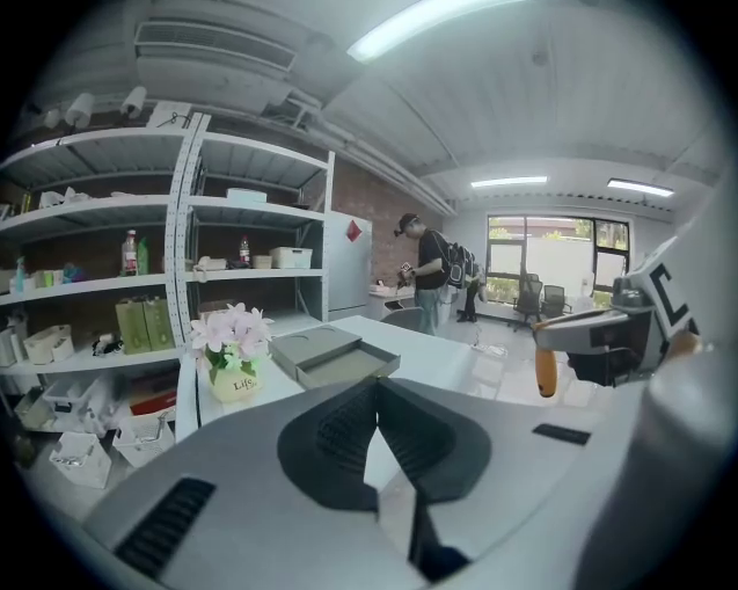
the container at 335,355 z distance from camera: 0.5 m
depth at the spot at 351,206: 2.2 m
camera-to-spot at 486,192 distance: 3.2 m
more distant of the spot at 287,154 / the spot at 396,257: The spot at 396,257
